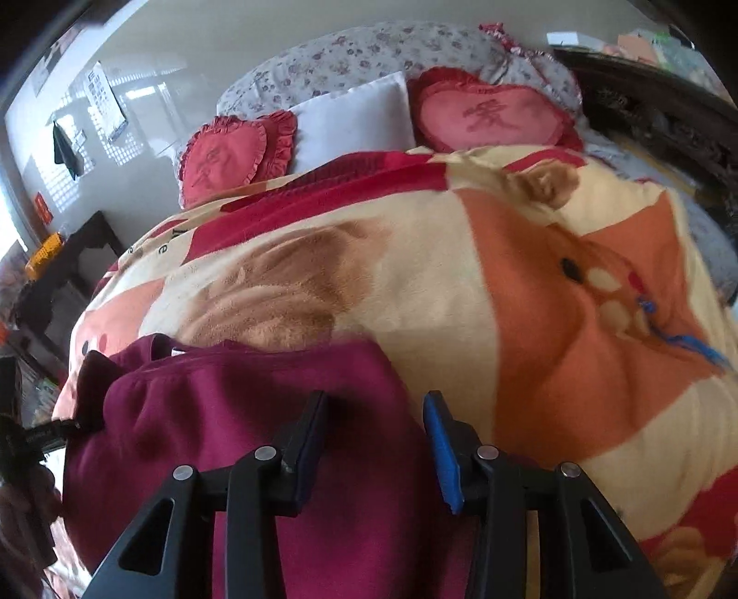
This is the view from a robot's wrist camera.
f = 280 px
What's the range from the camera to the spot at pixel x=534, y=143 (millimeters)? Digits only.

432

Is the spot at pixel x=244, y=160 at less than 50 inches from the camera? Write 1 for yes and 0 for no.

1

